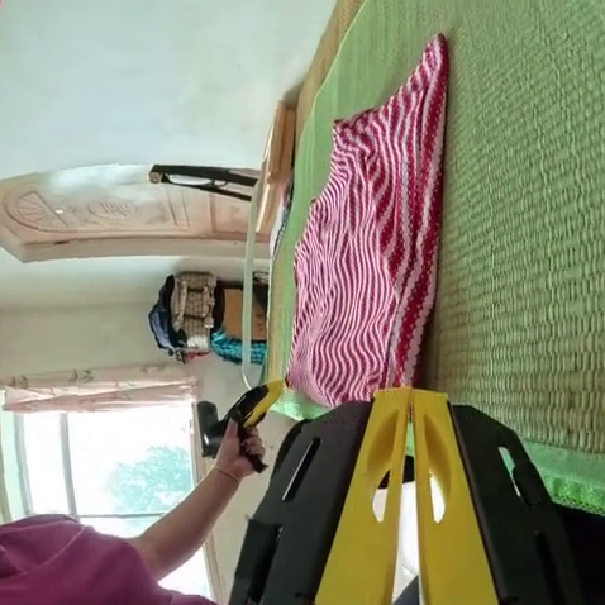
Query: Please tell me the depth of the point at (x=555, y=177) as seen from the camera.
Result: 16.4 cm.
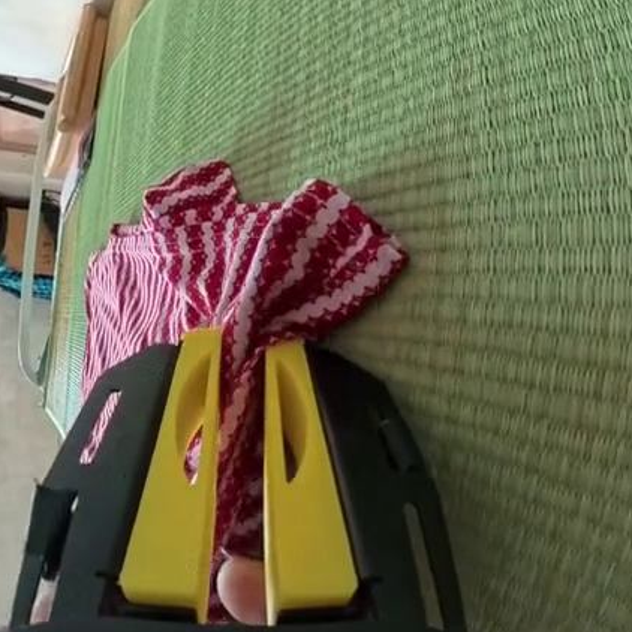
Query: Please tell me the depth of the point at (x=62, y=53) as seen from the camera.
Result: 106.7 cm.
